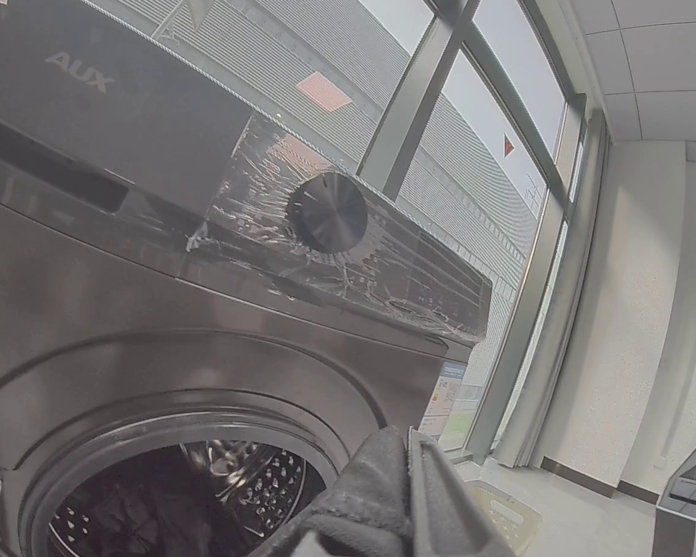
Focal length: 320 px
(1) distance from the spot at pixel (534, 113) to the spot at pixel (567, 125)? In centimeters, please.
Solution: 58.1 cm
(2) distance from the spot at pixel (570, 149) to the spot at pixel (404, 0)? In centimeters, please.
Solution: 173.4 cm
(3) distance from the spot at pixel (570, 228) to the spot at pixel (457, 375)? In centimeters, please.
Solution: 221.3 cm
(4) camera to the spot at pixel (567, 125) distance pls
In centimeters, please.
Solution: 193.4 cm
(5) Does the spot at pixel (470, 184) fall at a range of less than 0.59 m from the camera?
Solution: no
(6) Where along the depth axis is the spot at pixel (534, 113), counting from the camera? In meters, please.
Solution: 1.668 m
